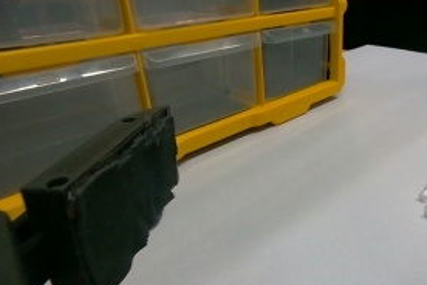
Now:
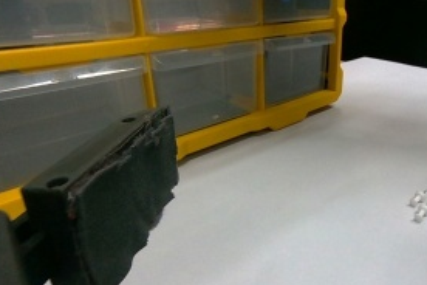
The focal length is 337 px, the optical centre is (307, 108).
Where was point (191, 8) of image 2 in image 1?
[183, 2]
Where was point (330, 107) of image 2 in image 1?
[332, 99]
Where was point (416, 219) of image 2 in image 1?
[426, 214]
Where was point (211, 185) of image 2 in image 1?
[212, 184]
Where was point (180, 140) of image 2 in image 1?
[179, 138]
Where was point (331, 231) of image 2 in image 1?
[336, 229]
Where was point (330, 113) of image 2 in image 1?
[333, 105]
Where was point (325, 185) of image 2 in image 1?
[329, 180]
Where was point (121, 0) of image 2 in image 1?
out of view
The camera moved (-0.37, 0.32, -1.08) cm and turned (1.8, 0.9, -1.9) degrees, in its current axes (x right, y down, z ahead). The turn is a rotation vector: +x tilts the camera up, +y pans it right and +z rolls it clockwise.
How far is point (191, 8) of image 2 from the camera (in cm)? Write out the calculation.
In image 1: (183, 2)
Lens distortion: small
With the camera's turn undone = (183, 2) rotated by (-1.8, -0.9, 1.9) degrees = (182, 9)
Parallax in x = 182 - 191 = -9 px, too small to triangulate
Depth ≈ 29.4 cm
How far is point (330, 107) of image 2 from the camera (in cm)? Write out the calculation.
In image 1: (332, 99)
Lens distortion: small
With the camera's turn undone = (332, 99) rotated by (-1.8, -0.9, 1.9) degrees = (327, 110)
Parallax in x = 327 - 330 = -3 px, too small to triangulate
Depth ≈ 47.0 cm
